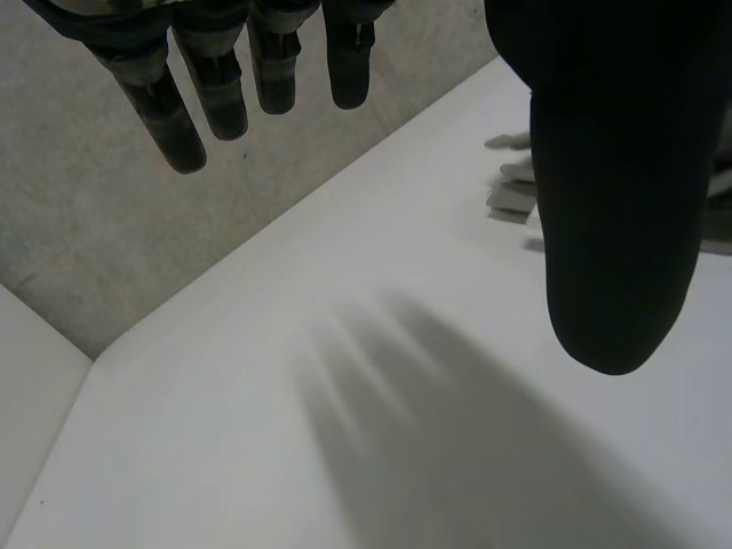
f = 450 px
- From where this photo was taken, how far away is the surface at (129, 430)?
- 37.4 cm
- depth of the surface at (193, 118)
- 60.4 cm
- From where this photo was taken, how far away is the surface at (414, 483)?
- 17.8 cm
